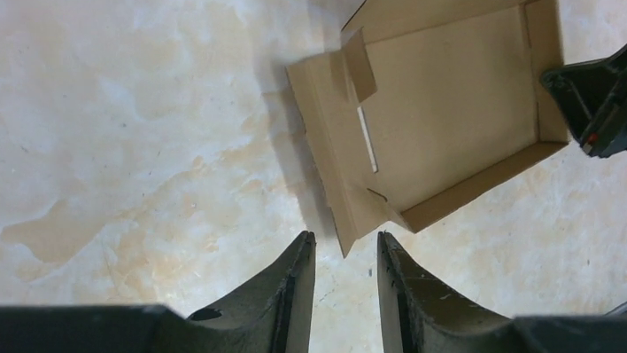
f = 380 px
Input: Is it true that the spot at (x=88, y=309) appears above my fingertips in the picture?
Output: No.
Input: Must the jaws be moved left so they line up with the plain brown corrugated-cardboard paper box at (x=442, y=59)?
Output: No.
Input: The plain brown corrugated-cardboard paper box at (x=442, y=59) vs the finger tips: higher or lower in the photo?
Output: Higher.
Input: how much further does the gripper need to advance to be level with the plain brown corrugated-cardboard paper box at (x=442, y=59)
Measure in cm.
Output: 19.6 cm.
